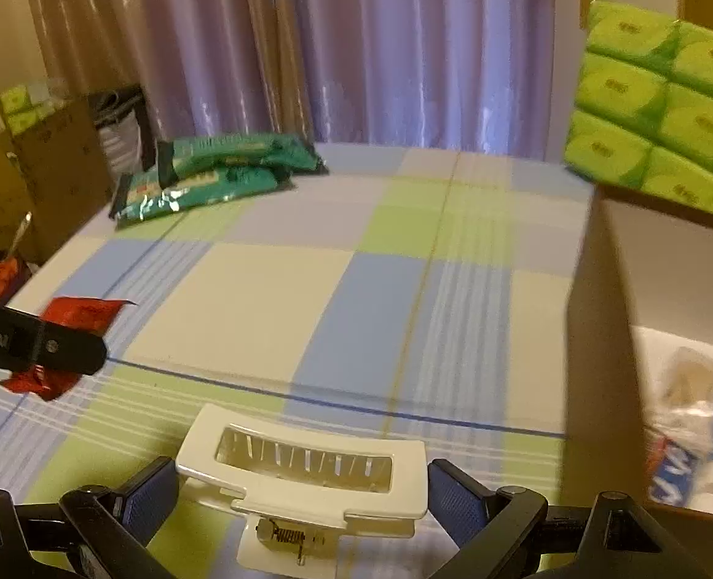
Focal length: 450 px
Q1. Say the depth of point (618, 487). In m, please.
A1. 0.139 m

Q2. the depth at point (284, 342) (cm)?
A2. 33.5 cm

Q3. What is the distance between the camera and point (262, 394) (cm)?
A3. 29.6 cm

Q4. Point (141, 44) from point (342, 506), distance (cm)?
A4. 168.5 cm

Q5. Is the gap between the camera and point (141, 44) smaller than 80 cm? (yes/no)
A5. No

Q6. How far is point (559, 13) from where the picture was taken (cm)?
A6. 103.9 cm

